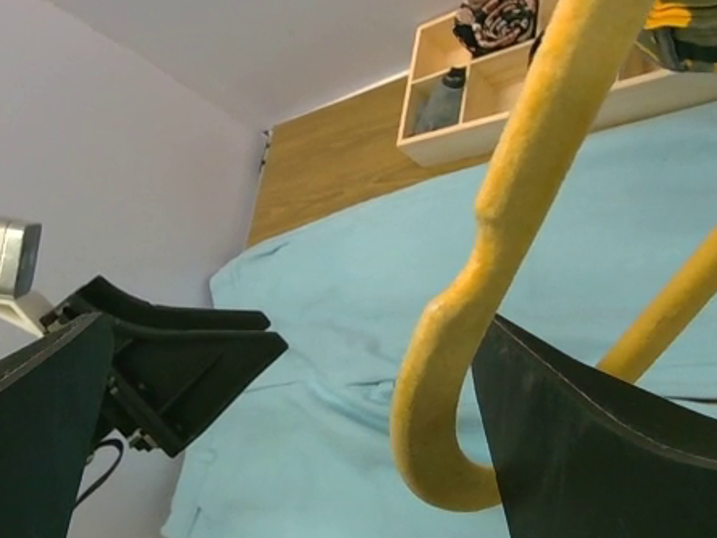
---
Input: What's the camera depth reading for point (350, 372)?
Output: 65.3 centimetres.
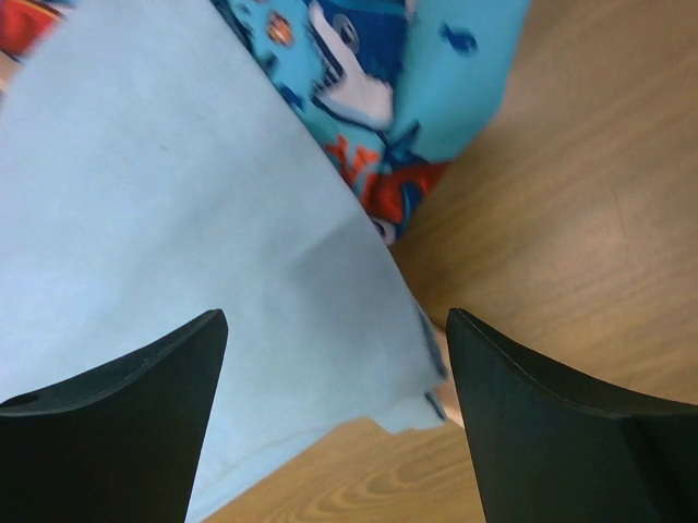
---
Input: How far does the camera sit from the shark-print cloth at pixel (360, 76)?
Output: 14.8 centimetres.
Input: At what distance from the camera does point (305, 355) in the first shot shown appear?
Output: 71.9 centimetres.
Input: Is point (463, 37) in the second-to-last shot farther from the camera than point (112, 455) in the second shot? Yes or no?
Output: Yes.
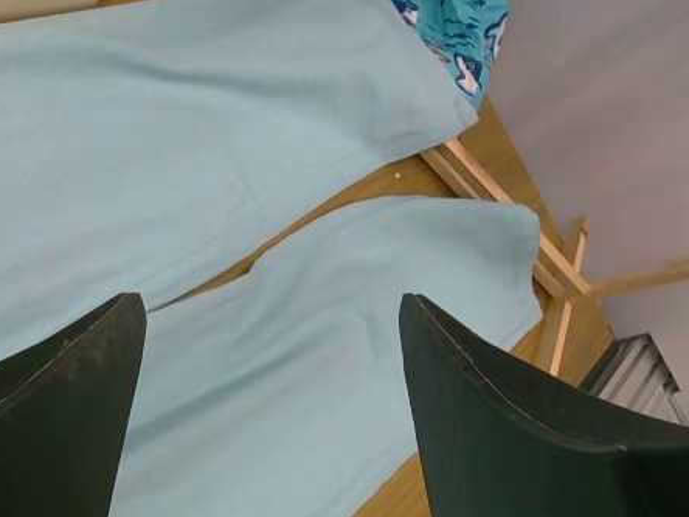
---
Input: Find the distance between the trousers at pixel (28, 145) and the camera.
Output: 41.0 centimetres.
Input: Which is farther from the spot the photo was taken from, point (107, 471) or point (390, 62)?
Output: Point (390, 62).
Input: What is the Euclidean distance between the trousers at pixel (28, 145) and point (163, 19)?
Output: 16.7 centimetres.
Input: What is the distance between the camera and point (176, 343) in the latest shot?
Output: 43.5 centimetres.
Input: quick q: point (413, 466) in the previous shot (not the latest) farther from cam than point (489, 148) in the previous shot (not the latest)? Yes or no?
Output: Yes.
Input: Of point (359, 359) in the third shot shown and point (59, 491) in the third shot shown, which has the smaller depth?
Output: Point (59, 491) in the third shot shown.
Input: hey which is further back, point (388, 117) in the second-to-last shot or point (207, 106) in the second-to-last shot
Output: Point (207, 106) in the second-to-last shot.
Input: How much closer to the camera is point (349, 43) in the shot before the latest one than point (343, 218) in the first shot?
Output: 63.2 centimetres.
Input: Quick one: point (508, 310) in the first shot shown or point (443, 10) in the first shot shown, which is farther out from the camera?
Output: Point (443, 10) in the first shot shown.
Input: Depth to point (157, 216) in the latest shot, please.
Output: 45.9 centimetres.
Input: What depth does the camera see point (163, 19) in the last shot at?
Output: 49.8 centimetres.
